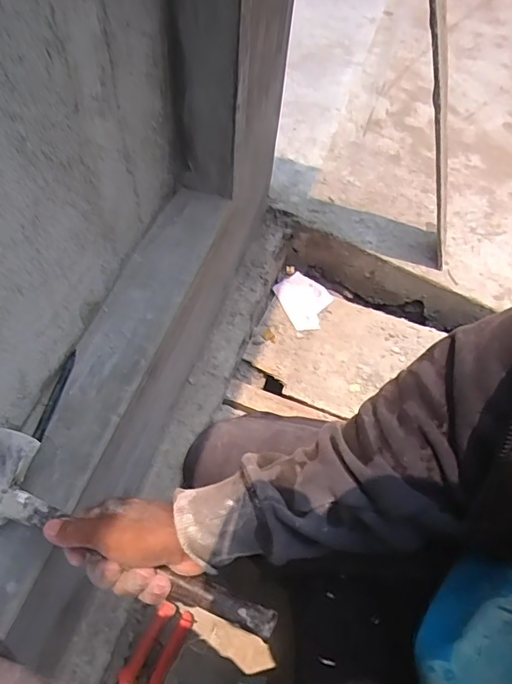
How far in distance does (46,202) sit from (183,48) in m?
0.25

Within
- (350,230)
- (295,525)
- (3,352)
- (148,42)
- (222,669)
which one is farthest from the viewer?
(350,230)

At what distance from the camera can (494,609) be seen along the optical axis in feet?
0.93

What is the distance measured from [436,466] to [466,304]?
2.053 ft

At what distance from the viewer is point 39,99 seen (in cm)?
36.0

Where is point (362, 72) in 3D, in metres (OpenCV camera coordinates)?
(0.272, -0.688, 1.233)

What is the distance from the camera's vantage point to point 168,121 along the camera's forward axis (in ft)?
1.88

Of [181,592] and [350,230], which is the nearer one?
[181,592]

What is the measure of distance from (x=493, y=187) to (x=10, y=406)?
1050 mm

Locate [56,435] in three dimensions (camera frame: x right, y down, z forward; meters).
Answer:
(-0.195, 0.091, 0.471)

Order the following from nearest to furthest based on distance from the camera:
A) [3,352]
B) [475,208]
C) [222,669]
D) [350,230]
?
[3,352] → [222,669] → [350,230] → [475,208]

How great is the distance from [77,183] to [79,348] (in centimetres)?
17.8

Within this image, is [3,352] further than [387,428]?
Yes

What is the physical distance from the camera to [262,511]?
0.34 meters

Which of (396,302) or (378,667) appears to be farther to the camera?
(396,302)

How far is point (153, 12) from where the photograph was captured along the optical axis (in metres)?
0.47

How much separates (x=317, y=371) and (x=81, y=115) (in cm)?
55.8

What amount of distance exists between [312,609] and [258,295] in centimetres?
53.5

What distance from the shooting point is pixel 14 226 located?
37.9cm

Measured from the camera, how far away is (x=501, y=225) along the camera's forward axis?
0.99 m

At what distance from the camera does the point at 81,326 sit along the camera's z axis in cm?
53.0

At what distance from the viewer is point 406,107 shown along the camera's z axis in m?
1.16

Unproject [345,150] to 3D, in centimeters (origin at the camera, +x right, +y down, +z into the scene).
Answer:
(18.9, -40.4, 102.3)
